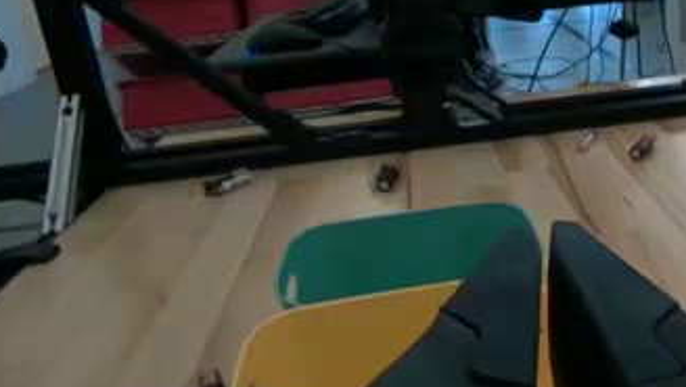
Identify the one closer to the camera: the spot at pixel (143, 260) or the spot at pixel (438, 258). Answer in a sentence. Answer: Of the spot at pixel (143, 260) and the spot at pixel (438, 258), nearest the camera position is the spot at pixel (438, 258).
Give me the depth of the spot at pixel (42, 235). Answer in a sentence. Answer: The camera sees the spot at pixel (42, 235) at a depth of 696 mm.
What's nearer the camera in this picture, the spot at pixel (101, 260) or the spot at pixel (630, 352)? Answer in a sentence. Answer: Between the spot at pixel (101, 260) and the spot at pixel (630, 352), the lens is nearest to the spot at pixel (630, 352).
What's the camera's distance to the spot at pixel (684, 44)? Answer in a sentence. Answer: The distance from the camera to the spot at pixel (684, 44) is 3236 mm.
